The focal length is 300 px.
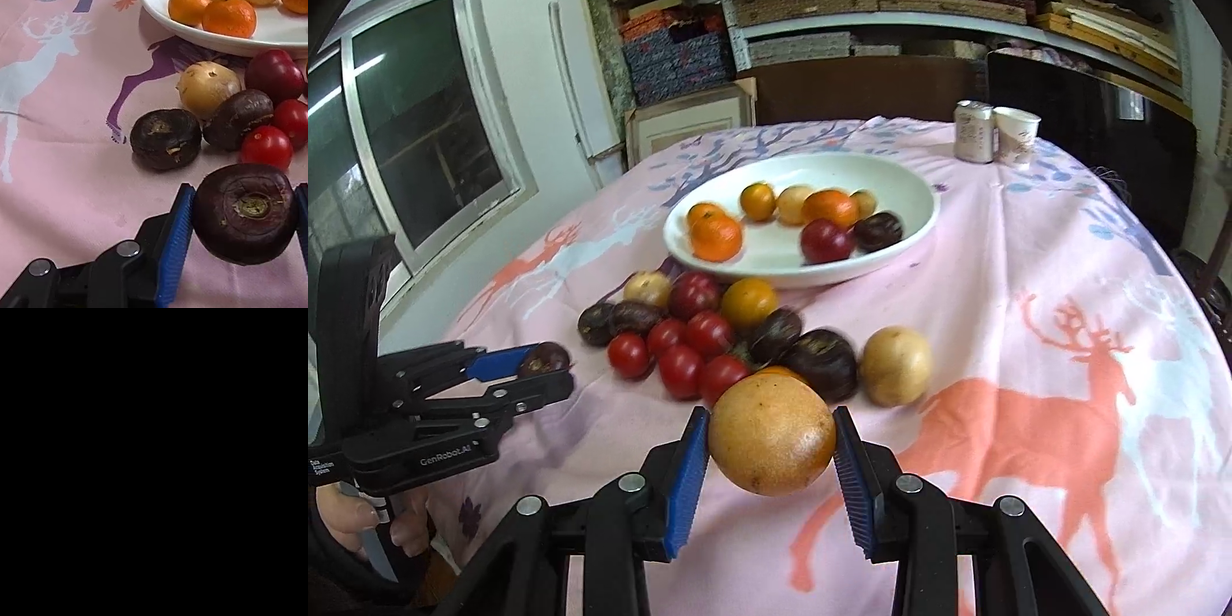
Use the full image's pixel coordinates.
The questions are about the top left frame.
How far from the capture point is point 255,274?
0.135m

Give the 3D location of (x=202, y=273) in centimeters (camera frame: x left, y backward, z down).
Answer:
(-2.1, -14.1, 6.0)

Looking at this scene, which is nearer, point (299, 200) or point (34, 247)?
point (299, 200)

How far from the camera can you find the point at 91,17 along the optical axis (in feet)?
1.073

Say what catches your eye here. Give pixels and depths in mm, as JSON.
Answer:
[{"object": "pink deer-print tablecloth", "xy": [2, 188], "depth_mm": 186}, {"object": "dark purple passion fruit", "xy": [245, 218], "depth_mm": 102}]

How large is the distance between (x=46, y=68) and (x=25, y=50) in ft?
0.177

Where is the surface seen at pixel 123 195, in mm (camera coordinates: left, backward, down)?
(19, -179, 24)

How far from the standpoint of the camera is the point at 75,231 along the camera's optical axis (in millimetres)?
166

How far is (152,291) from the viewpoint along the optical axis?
74mm

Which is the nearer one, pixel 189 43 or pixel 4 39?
pixel 189 43

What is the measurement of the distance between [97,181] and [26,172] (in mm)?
53

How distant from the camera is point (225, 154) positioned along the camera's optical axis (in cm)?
18.3

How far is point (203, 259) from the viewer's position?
0.479 feet

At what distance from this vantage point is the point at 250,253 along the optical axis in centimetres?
9.9

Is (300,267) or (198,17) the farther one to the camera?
(198,17)

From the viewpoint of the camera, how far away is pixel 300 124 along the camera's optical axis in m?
0.159

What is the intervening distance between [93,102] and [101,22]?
0.131 metres

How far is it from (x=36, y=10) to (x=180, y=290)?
0.381 metres
